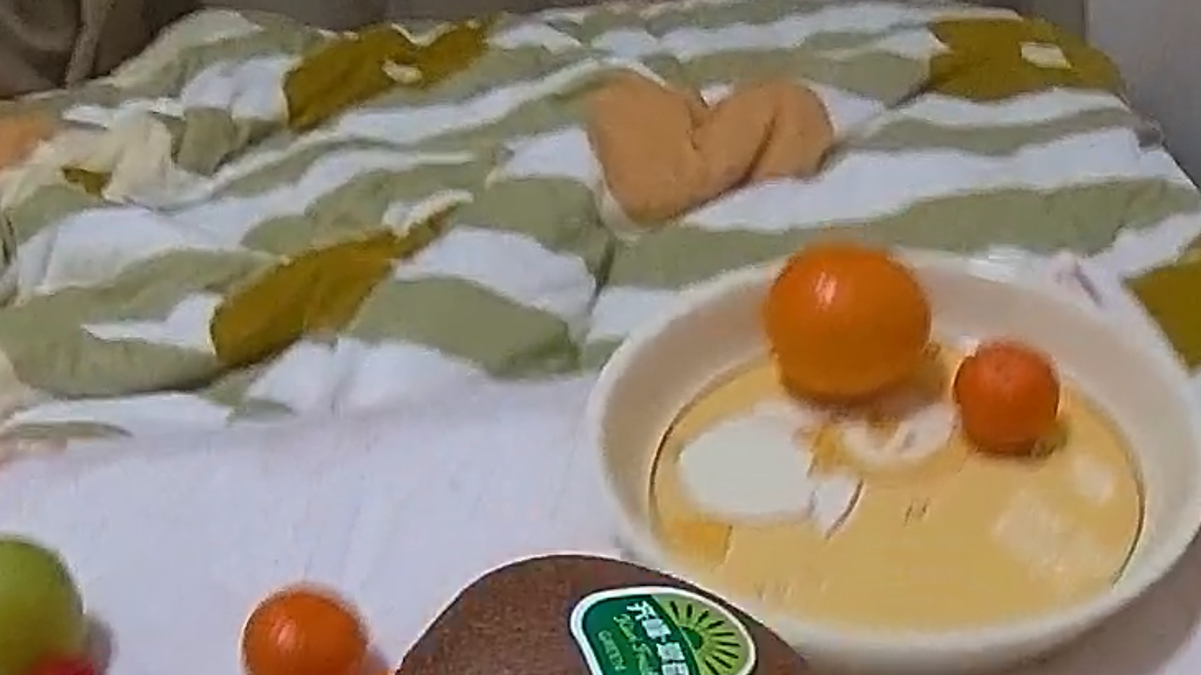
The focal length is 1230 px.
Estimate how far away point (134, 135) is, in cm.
113.7
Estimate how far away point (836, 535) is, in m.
0.380
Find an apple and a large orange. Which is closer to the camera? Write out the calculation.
Apple: pixel (4, 608), depth ≈ 34.4 cm
Large orange: pixel (844, 318), depth ≈ 40.7 cm
Compare the depths: 34.4 < 40.7
Closer to the camera: apple
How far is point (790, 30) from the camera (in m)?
1.211
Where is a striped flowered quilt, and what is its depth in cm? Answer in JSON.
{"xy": [278, 214], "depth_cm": 101.3}
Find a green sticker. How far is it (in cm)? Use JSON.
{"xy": [653, 646], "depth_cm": 12.6}
